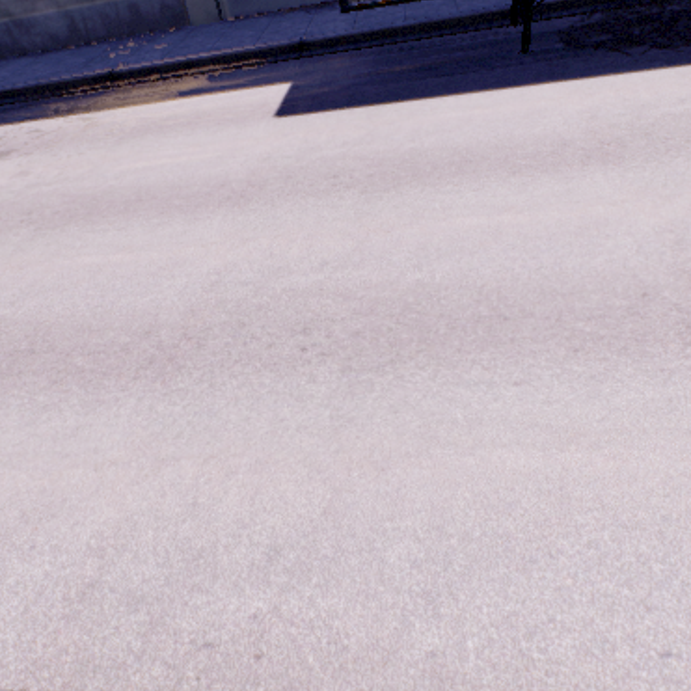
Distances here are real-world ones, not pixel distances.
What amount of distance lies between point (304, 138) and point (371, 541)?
811cm

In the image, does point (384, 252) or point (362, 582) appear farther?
point (384, 252)

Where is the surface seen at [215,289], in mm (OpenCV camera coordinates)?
(-1525, -624, 6918)

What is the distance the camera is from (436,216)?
24.8ft

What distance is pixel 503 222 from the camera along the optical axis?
720cm

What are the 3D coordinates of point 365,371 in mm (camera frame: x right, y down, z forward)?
(174, 255, 5408)

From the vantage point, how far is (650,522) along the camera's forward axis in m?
3.85

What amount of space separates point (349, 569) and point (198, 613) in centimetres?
102

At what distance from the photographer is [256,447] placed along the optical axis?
4829 mm

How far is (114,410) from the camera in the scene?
5440mm

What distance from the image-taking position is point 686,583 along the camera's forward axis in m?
3.51

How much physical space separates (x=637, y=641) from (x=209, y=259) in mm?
6039

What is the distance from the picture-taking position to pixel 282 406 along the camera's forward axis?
17.0 feet

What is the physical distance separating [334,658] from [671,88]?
9975 millimetres

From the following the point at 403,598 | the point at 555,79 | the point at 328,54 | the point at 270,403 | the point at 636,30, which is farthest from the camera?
the point at 328,54

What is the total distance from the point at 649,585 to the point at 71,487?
425cm

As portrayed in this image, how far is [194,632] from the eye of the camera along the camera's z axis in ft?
11.9

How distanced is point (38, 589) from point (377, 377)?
3.13 meters

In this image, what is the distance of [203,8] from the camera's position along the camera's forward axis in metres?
18.7

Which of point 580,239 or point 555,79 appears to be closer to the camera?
point 580,239

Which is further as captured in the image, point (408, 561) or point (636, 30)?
point (636, 30)

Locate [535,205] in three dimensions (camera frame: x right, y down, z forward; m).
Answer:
(2.26, -1.64, 7.42)

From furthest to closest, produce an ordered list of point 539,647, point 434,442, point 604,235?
point 604,235, point 434,442, point 539,647
